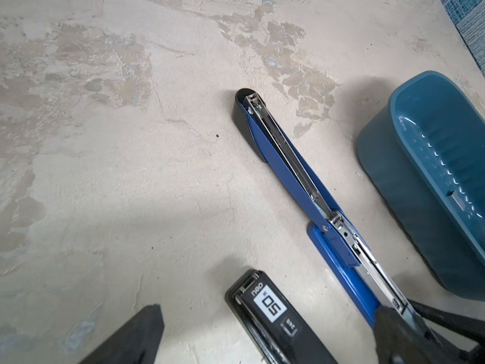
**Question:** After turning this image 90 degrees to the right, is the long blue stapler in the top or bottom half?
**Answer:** bottom

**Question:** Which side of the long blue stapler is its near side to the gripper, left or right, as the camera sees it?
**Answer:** left

